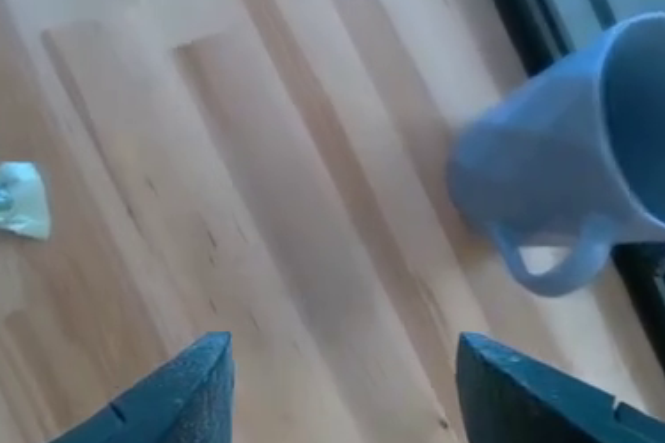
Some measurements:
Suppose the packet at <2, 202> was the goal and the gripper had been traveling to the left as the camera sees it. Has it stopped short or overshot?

Stopped short.

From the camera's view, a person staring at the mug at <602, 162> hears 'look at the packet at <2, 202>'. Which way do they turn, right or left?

Left.

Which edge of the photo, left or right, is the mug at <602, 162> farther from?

Left.

